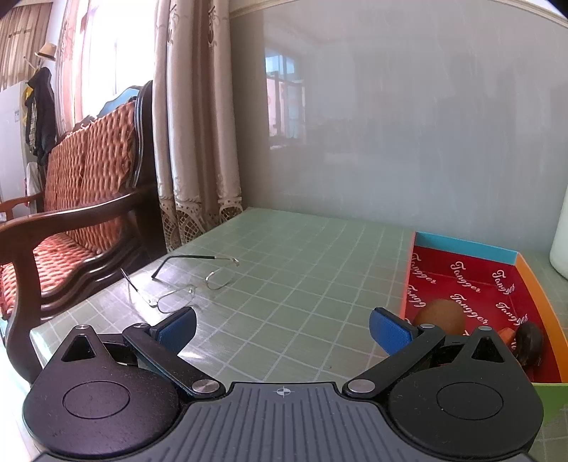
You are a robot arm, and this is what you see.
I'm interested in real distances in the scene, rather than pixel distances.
[INFO] the point at 163,98 to the point at 451,254 dist: 641 millimeters
[INFO] real distance the point at 477,275 to the point at 82,315: 524 millimeters
[INFO] distance camera to the point at 82,315: 255 millimeters
[INFO] closer to camera (the point at 477,275 vs the point at 361,188): the point at 477,275
[INFO] depth at the point at 163,98: 497 millimeters
[INFO] the point at 425,313–the point at 361,188 distance: 373 millimeters
